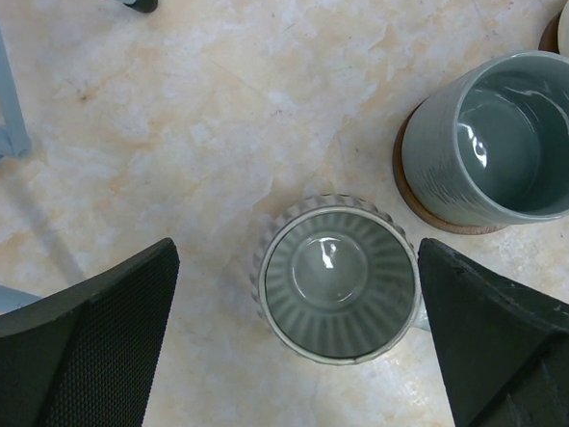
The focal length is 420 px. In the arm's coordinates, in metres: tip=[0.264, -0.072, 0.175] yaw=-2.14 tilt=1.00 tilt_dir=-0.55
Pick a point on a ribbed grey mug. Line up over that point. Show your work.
Ribbed grey mug: pixel (513, 154)
Where the gripper would land: (304, 251)
Gap right in the image ≈ 0.151 m
Gap up in the image ≈ 0.068 m
Image right, in the arm's axes = (cos(yaw), sin(yaw)) = (cos(-2.14), sin(-2.14)) = (-0.539, -0.842)
Image up, in the arm's axes = (-sin(yaw), cos(yaw)) = (0.842, -0.539)
Move = gap right × image right + gap up × image up = 0.151 × (-0.539, -0.842) + 0.068 × (0.842, -0.539) = (-0.024, -0.164) m
New position = tip + move = (0.264, -0.072) + (-0.024, -0.164) = (0.240, -0.236) m
Distance to move = √((-0.024)² + (-0.164)²) = 0.166 m
Lined up before moving (within 0.02 m)? 0.166 ≥ 0.02, so no
